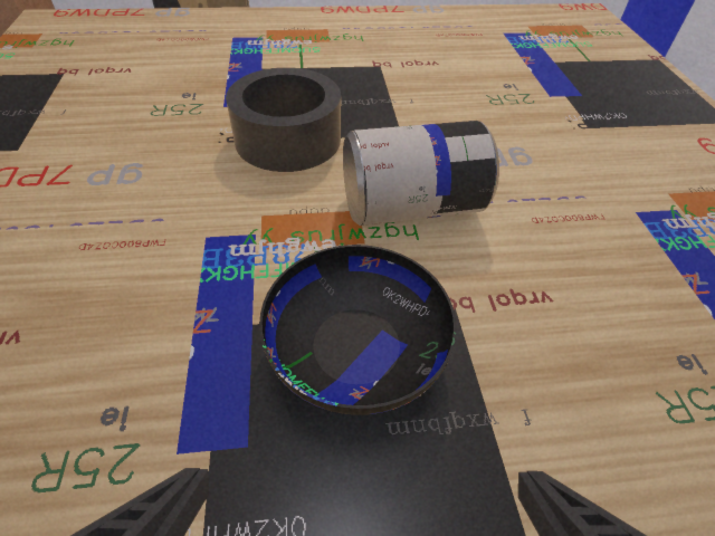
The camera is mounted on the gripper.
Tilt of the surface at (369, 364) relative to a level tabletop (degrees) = 0
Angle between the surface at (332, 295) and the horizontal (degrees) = 30
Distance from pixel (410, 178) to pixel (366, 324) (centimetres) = 11.1
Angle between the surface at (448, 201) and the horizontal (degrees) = 88
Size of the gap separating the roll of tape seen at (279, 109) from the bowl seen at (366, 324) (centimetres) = 13.5
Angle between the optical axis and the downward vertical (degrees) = 41
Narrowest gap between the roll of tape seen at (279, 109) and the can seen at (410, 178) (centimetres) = 4.0
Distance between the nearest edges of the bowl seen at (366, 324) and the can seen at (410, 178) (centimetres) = 3.5
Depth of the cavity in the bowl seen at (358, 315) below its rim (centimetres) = 3.4
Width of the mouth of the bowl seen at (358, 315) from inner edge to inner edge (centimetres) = 11.6
